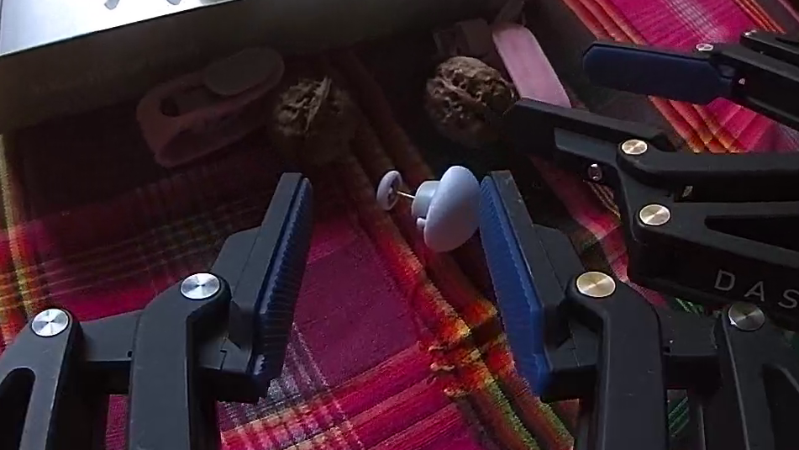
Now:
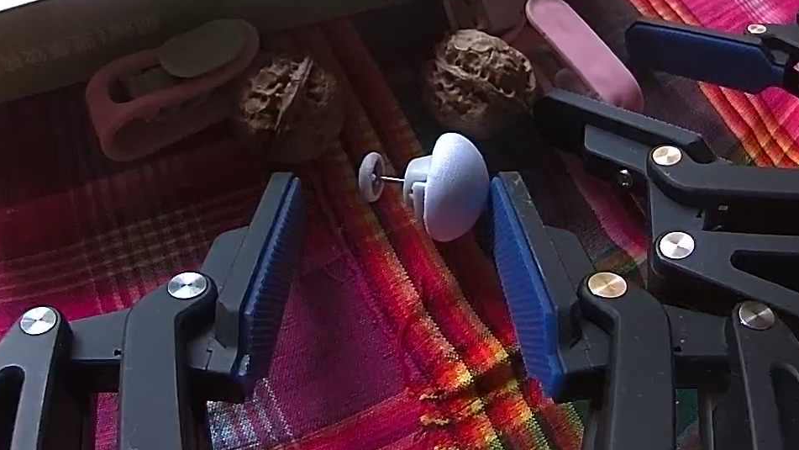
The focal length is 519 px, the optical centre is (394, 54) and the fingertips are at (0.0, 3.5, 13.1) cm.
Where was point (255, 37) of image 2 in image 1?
[281, 62]
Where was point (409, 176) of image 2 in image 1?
[419, 196]
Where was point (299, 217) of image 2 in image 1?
[309, 217]
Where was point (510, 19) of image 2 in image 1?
[486, 46]
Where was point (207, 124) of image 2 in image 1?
[245, 133]
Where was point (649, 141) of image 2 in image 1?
[614, 138]
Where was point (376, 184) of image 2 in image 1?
[392, 197]
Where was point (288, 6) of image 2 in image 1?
[304, 37]
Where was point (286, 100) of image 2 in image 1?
[312, 111]
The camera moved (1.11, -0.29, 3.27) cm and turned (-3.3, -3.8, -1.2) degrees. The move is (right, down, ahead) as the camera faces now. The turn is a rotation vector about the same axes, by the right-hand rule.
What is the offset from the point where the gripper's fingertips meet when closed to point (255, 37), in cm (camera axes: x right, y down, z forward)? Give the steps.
Same point in image 1: (281, 62)
Lens distortion: small
Corrected for the turn = (281, 62) rotated by (3.3, 3.8, 1.2) degrees = (317, 30)
Parallax in x = 317 − 255 = 62 px
Pixels from centre = 317 − 394 = -77 px
Depth = (focal length × move right − pixels from centre × move ahead) ÷ parallax = (519 × 1.11 − (-77) × 3.27) ÷ 62 = (576.09 − (-251.79)) ÷ 62 = 827.88 ÷ 62 = 13.4 cm
Right of the camera = (x − centre x) × depth ÷ focal length = (255 − 394) × 13.4 ÷ 519 = -3.6 cm
Down from the camera = (y − centre y) × depth ÷ focal length = (37 − 54) × 13.4 ÷ 519 = -0.4 cm
From the fingertips = (right, down, depth) − fingertips = (-3.6, -0.4, 13.4) − (0.0, 3.5, 13.1) = (-3.6, -3.9, 0.3) cm
Between the fingers? no
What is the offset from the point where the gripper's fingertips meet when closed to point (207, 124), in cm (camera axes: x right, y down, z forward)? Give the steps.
Same point in image 1: (245, 133)
Lens distortion: small
Corrected for the turn = (245, 133) rotated by (3.3, 3.8, 1.2) degrees = (281, 99)
Parallax in x = 281 − 207 = 74 px
Pixels from centre = 281 − 394 = -113 px
Depth = (focal length × move right − pixels from centre × move ahead) ÷ parallax = (519 × 1.11 − (-113) × 3.27) ÷ 74 = (576.09 − (-369.51)) ÷ 74 = 945.6 ÷ 74 = 12.8 cm
Right of the camera ≈ -4.9 cm
Down from the camera ≈ 1.8 cm
From the fingertips = (right, down, depth) − fingertips = (-4.9, 1.8, 12.8) − (0.0, 3.5, 13.1) = (-4.9, -1.7, -0.3) cm
Between the fingers? maybe
